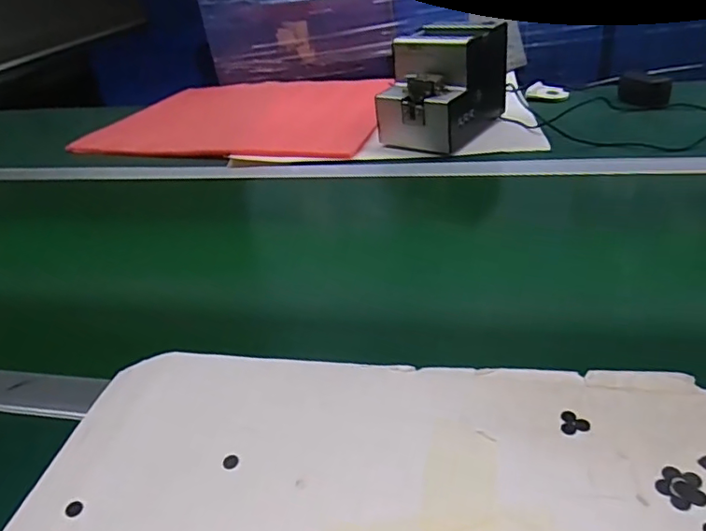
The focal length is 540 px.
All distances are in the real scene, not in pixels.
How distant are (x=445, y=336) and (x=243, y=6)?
864 millimetres

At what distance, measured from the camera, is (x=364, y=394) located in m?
0.41

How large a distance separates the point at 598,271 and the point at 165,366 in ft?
3.34

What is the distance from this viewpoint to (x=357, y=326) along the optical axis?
1.45 meters

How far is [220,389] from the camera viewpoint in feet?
1.41

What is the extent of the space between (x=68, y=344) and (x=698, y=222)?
5.928ft

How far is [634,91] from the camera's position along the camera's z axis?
2.887ft

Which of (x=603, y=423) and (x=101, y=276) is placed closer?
(x=603, y=423)

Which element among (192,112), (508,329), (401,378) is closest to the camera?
(401,378)

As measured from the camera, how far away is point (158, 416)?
0.41 meters

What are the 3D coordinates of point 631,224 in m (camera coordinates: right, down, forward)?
(0.601, -0.088, 1.161)

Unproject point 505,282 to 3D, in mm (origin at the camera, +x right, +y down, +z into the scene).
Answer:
(352, 40, 1241)

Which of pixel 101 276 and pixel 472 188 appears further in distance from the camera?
pixel 101 276

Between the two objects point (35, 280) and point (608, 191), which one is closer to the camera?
point (608, 191)

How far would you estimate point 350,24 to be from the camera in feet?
3.71

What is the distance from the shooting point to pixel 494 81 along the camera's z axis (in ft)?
2.72

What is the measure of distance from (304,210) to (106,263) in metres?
0.73

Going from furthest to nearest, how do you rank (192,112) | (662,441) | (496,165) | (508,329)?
(508,329), (192,112), (496,165), (662,441)

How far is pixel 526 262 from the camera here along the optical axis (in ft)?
3.98

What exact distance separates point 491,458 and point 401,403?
0.08 meters

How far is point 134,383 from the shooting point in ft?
1.45

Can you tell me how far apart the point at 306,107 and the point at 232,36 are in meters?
0.25

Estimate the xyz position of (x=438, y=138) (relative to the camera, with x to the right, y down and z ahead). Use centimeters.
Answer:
(12.1, -18.0, 76.4)
